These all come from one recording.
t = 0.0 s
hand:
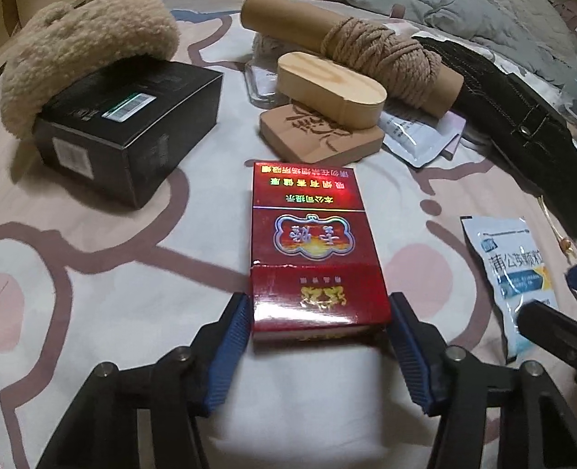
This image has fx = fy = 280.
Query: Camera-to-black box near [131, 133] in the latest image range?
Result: Around 11.0 centimeters.
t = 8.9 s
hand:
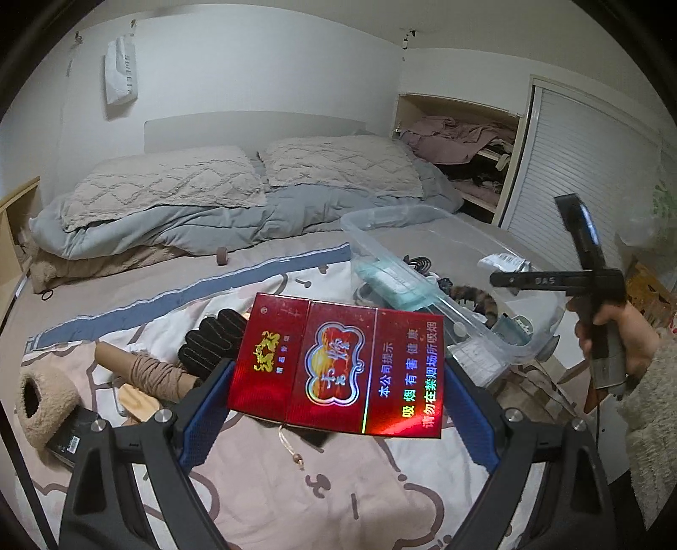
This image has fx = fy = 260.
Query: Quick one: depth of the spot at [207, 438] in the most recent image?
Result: That's 7.4 centimeters.
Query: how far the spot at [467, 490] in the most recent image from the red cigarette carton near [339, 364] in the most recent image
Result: The distance is about 33.4 centimeters.
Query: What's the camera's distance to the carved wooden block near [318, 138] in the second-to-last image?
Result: About 17.3 centimeters.
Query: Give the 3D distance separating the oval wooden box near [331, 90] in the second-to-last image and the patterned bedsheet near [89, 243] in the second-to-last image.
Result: 17.4 centimeters or so.
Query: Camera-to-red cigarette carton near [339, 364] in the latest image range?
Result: The camera is 10.1 centimeters from the red cigarette carton near [339, 364] in the latest image.
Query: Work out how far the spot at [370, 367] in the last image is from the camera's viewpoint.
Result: Roughly 10.0 centimeters.
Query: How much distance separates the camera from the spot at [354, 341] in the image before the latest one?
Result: Depth: 11.5 centimeters.
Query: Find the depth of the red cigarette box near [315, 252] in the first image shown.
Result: Looks like 11.5 centimeters.
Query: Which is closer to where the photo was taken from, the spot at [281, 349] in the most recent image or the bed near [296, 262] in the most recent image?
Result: The closer one is the spot at [281, 349] in the most recent image.
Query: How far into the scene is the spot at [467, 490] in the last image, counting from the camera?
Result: The camera is 24.0 centimeters from the spot at [467, 490] in the last image.
